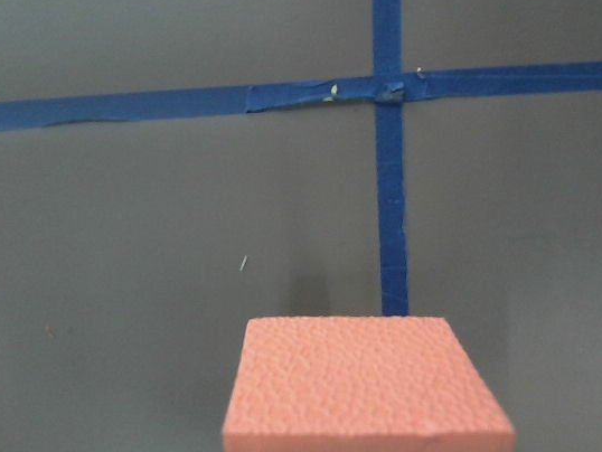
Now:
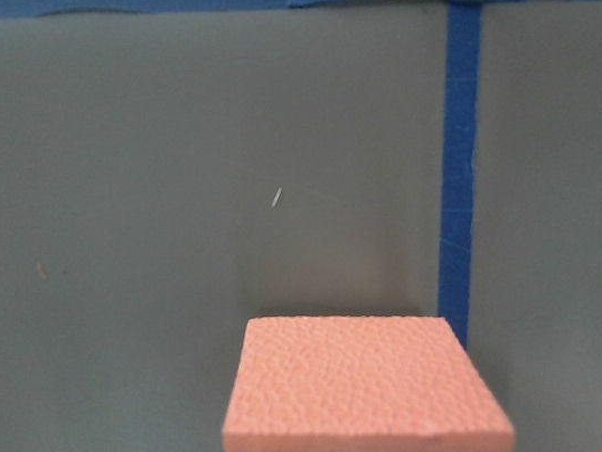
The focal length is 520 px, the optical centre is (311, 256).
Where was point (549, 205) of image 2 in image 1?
[470, 261]
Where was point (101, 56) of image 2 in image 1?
[95, 156]
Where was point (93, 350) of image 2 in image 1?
[94, 398]
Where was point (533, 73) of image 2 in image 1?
[447, 155]
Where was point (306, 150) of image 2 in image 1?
[265, 224]
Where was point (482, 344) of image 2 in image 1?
hidden
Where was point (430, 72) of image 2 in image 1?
[363, 158]
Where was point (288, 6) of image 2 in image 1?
[246, 111]
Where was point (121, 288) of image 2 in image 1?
[116, 344]
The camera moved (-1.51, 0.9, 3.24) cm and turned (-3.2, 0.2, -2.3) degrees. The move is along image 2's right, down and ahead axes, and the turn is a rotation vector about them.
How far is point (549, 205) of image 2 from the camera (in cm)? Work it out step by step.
Same point in image 1: (470, 261)
Lens distortion: small
Corrected for the turn = (470, 261) rotated by (3.2, -0.2, 2.3) degrees = (468, 238)
Disparity in x = 468 - 549 = -81 px
Pixels from centre = 468 - 311 = 157 px
Depth = (focal length * move right - pixels from centre * move ahead) / disparity = (520 * (-1.51) - 157 * 3.24) / (-81) = (-785.2 - 508.68) / (-81) = -1293.88 / (-81) = 16.0 cm
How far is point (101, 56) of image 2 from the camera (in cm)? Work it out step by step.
Same point in image 1: (95, 156)
Lens distortion: small
Corrected for the turn = (95, 156) rotated by (3.2, -0.2, 2.3) degrees = (95, 117)
Disparity in y = 117 - 56 = 61 px
Pixels from centre = 117 - 256 = -139 px
Depth = (focal length * move down - pixels from centre * move ahead) / disparity = (520 * 0.9 - (-139) * 3.24) / 61 = (468 - (-450.36)) / 61 = 918.36 / 61 = 15.1 cm
